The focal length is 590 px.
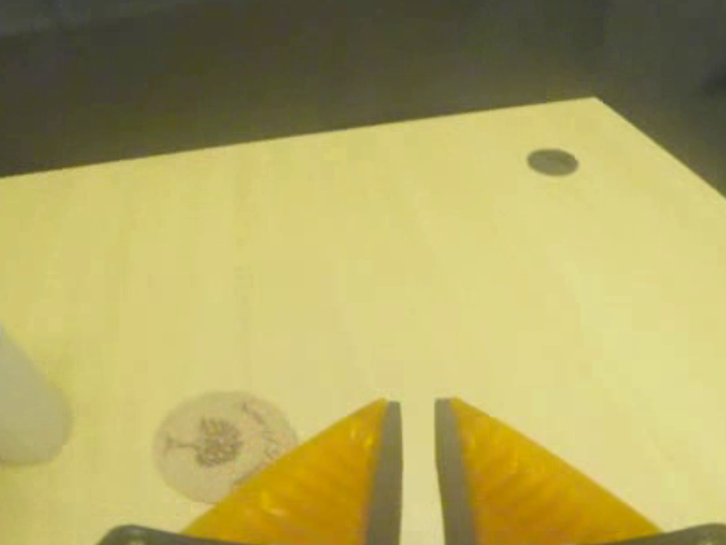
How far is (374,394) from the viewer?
0.367 metres

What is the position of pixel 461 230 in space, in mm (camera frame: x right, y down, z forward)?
(84, -40, 492)

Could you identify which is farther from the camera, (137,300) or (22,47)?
(22,47)

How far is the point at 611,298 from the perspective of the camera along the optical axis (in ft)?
1.338

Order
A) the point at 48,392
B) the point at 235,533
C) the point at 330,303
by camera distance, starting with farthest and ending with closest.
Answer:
the point at 330,303, the point at 48,392, the point at 235,533

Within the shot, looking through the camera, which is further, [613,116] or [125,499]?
[613,116]

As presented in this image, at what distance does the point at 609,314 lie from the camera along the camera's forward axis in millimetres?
395

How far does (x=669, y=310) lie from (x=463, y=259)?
0.552ft

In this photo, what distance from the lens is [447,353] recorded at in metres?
0.387

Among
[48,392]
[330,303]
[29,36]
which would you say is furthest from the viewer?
[29,36]

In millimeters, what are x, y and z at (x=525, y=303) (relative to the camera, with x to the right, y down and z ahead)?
(117, 27, 414)

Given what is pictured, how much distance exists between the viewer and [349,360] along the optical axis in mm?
393

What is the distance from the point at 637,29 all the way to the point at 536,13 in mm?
142

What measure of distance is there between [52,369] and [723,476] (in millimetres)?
457

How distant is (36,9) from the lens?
503 mm

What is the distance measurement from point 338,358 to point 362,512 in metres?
0.294

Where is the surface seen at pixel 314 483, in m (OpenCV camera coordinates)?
(-0.011, 0.049, 0.113)

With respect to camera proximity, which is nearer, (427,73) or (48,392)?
(48,392)

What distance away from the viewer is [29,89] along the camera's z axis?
56.3 cm

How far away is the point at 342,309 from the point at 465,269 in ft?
0.335

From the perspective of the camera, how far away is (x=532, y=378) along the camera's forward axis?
35.9 cm

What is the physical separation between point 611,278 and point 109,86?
1.806ft

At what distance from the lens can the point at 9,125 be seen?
1.927ft
